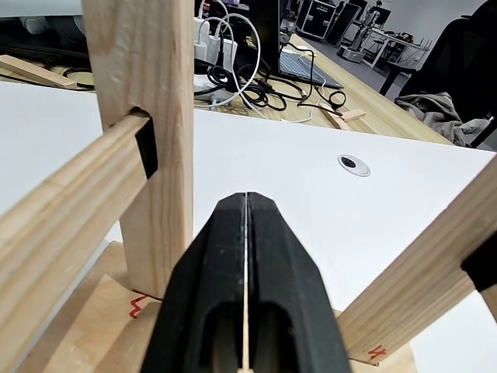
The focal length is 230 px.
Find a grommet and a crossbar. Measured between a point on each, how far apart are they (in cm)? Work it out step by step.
Grommet: at (352, 162), depth ≈ 41.4 cm
Crossbar: at (70, 201), depth ≈ 5.6 cm
Offset in the image plane ≈ 23.4 cm
Depth offset = 41.4 - 5.6 = 35.8 cm
Distance = sqrt(offset in the image plane^2 + depth offset^2) = sqrt(23.4^2 + 35.8^2) = 42.8 cm
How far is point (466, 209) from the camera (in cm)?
9.0
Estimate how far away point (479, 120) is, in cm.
115.8
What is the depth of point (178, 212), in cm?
11.4
